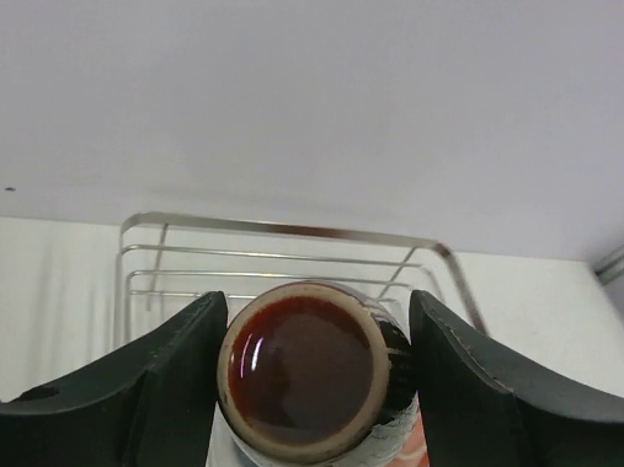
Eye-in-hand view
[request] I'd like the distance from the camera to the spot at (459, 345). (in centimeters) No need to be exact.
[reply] 10 cm
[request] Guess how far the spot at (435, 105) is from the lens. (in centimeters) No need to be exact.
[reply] 43 cm
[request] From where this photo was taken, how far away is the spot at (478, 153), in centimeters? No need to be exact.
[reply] 50 cm
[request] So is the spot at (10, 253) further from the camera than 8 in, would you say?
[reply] yes
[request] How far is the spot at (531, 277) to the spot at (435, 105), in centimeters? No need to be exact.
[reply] 38 cm
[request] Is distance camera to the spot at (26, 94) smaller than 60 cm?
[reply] yes
